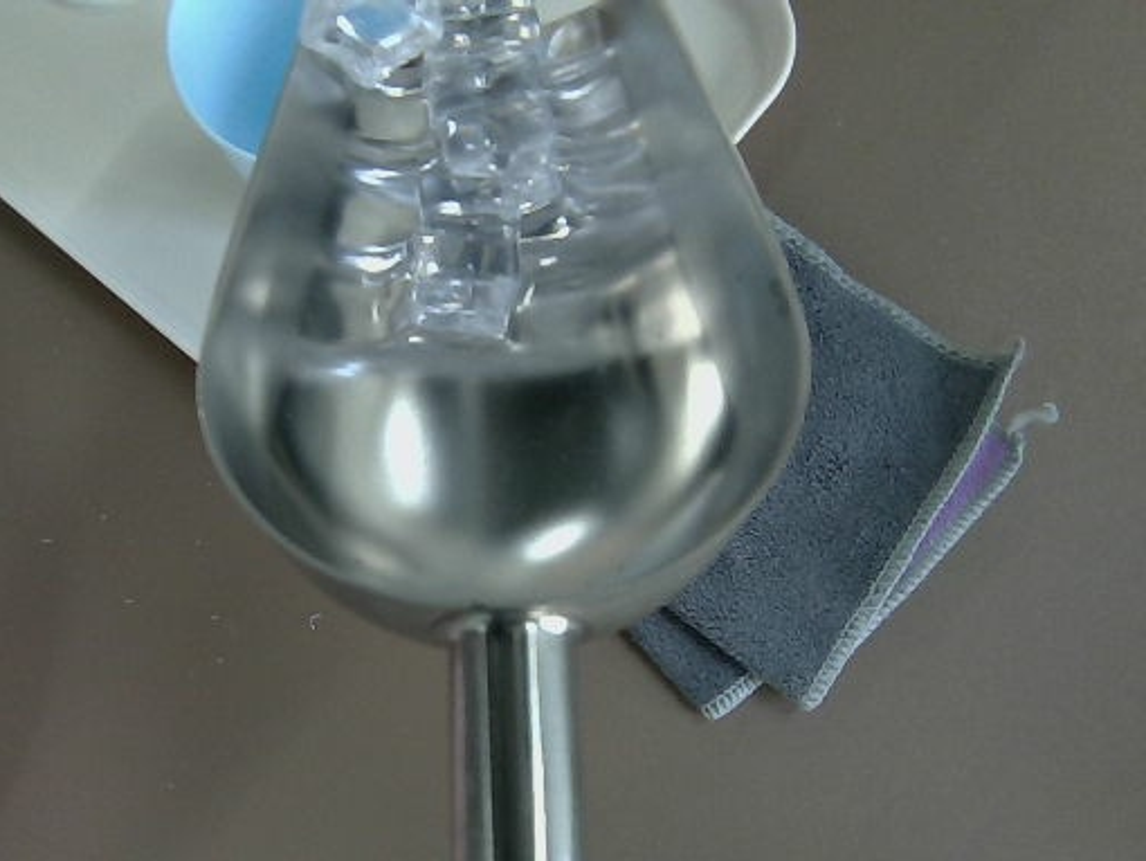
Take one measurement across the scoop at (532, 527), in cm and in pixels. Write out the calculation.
Real span ≈ 6.3 cm
Edges: (349, 602), (799, 420)
Apparent span = sqrt((799 - 349)^2 + (602 - 420)^2) = 485 px
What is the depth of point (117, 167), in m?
0.361
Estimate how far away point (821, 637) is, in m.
0.320
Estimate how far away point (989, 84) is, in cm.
34.6
